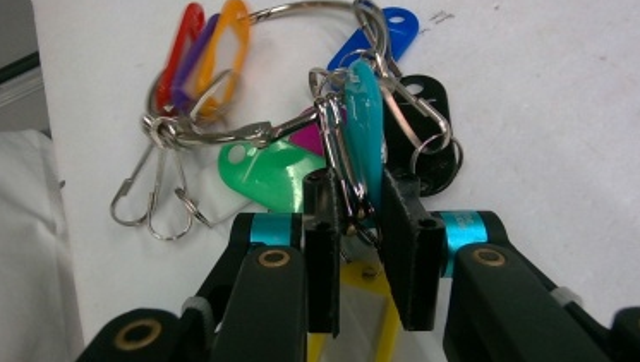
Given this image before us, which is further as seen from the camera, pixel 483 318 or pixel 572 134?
pixel 572 134

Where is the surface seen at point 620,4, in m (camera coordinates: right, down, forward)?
(0.109, -0.064, 0.135)

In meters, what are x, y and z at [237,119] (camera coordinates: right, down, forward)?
(-0.032, -0.024, 0.143)

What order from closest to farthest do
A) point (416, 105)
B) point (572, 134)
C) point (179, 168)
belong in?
point (416, 105)
point (572, 134)
point (179, 168)

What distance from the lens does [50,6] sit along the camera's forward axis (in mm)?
200

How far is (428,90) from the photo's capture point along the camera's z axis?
125 mm

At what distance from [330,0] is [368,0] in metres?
0.02

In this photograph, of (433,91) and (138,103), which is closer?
(433,91)

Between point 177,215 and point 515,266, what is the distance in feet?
0.34

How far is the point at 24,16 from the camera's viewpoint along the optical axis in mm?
1271

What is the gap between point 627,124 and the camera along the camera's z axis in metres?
0.11

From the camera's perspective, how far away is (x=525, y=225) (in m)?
0.11

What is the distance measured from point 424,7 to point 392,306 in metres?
0.12

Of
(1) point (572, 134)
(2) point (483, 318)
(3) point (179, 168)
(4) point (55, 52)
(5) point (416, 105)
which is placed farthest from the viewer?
(4) point (55, 52)

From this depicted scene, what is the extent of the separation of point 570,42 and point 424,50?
5.0 centimetres

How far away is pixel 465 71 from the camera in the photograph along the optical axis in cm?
13.4

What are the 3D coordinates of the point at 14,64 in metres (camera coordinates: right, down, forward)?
(-0.964, -0.369, 1.168)

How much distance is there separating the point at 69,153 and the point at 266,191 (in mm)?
98

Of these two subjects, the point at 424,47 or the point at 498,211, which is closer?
the point at 498,211

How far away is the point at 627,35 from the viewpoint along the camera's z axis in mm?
129

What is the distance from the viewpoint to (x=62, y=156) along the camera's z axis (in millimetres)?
149

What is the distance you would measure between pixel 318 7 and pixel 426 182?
0.329ft

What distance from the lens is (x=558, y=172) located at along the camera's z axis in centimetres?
11.1
